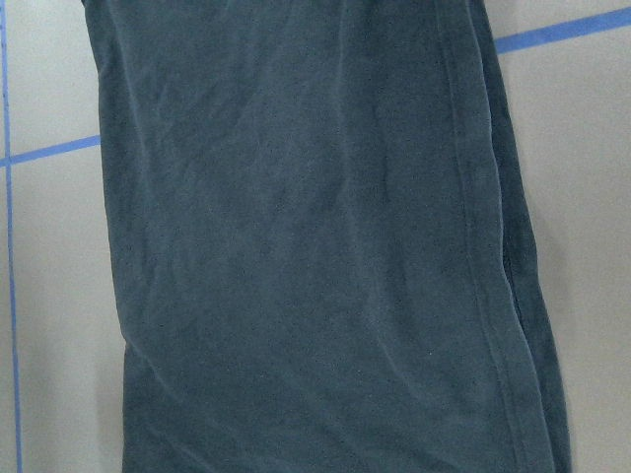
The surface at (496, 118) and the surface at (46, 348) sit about 51.4 cm from each other.
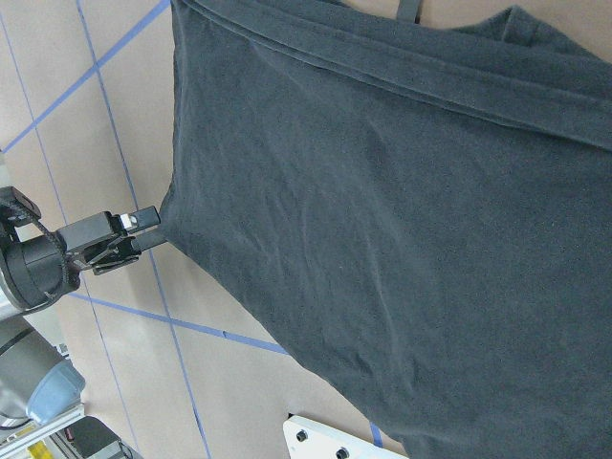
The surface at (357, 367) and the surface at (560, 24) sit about 29.6 cm from each other.
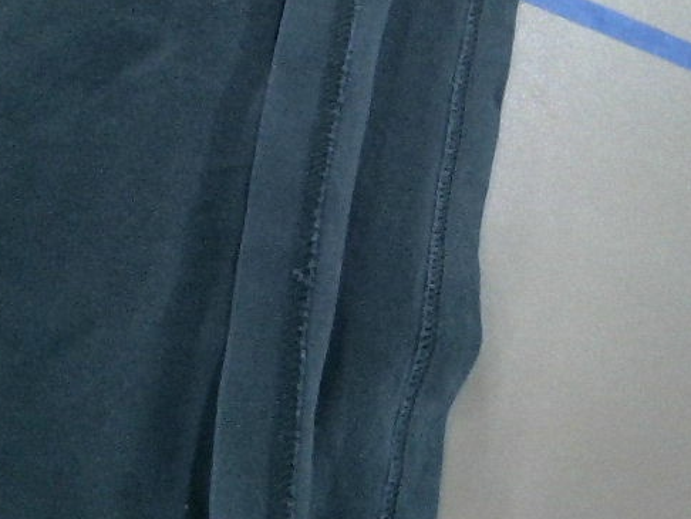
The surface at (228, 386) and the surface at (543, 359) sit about 10.0 cm from each other.
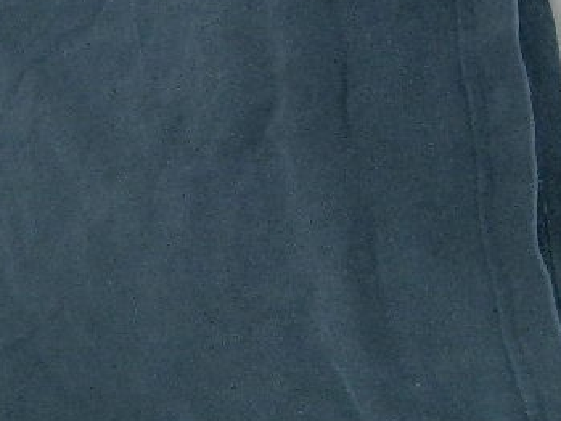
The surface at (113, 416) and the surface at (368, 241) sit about 16.3 cm from each other.
